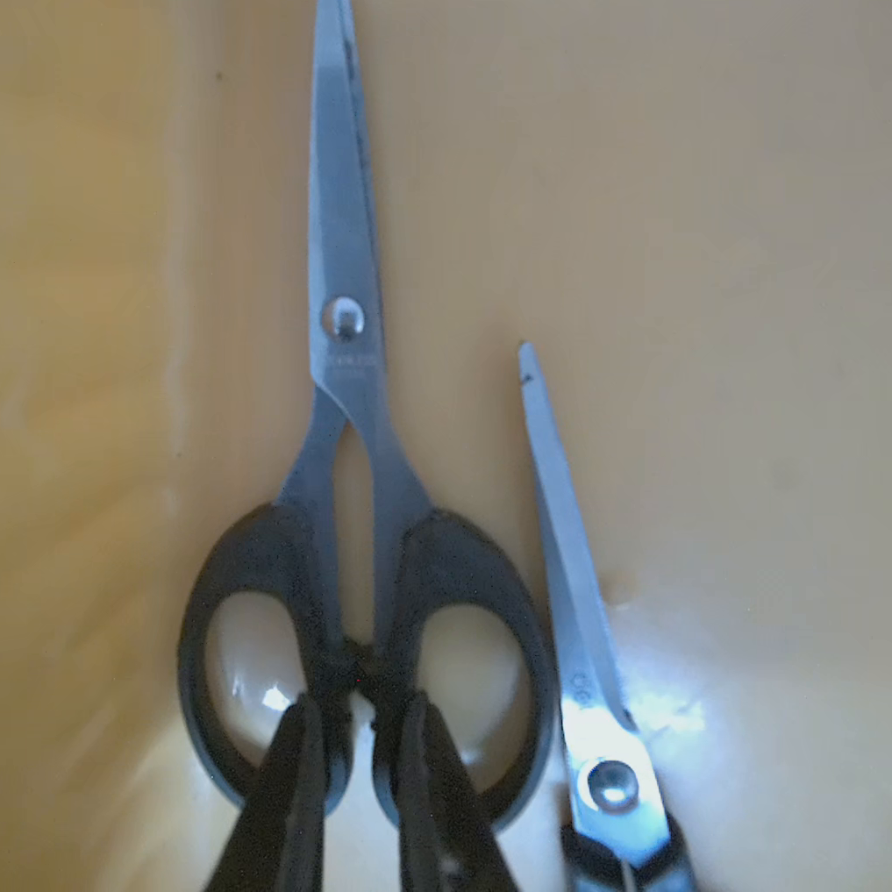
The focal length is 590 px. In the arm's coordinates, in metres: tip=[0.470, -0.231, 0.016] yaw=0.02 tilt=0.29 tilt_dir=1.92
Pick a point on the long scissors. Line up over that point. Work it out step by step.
Long scissors: at (623, 838)
Spot straight below the gripper: (377, 687)
Error right in the image ≈ 0.042 m
Error up in the image ≈ -0.022 m
Image right, in the arm's axes = (cos(yaw), sin(yaw)) = (cos(0.02), sin(0.02)) = (1.000, 0.020)
Image up, in the arm's axes = (-sin(yaw), cos(yaw)) = (-0.020, 1.000)
Move = error right * image right + error up * image up = 0.042 * (1.000, 0.020) + (-0.022) * (-0.020, 1.000) = (0.042, -0.021) m
New position = tip + move = (0.470, -0.231) + (0.042, -0.021) = (0.512, -0.252) m
Distance to move = sqrt(0.042^2 + (-0.021)^2) = 0.047 m
Lined up already (within 0.02 m)? 0.047 >= 0.02, so no
